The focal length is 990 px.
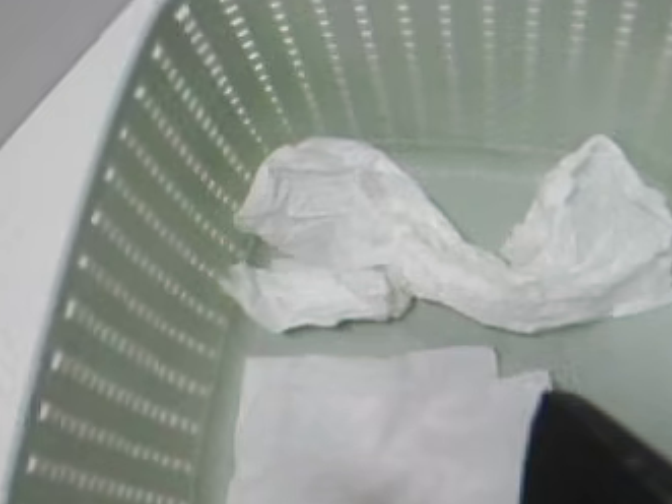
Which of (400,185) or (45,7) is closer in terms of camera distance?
(400,185)

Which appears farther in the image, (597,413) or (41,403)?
(41,403)

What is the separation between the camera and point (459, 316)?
287 mm

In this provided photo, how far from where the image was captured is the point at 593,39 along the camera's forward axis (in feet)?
0.81

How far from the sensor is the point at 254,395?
0.922 ft

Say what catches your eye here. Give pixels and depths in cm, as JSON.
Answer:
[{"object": "waste paper", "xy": [427, 253], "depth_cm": 29.5}]

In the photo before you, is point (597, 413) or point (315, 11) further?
point (315, 11)

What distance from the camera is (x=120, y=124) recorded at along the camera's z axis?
240 millimetres

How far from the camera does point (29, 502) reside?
0.22 metres

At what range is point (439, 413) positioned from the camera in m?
0.27

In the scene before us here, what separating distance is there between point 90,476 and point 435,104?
0.450 ft

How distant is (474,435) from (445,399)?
0.038 feet

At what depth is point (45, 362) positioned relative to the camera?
8.76 inches

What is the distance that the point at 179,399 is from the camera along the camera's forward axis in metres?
0.28

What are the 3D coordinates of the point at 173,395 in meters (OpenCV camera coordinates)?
(-0.045, 0.039, 0.273)

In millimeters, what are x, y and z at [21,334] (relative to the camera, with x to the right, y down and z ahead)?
(-101, 27, 313)

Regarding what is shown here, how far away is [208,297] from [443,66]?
9.3cm

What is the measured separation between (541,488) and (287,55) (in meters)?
0.17
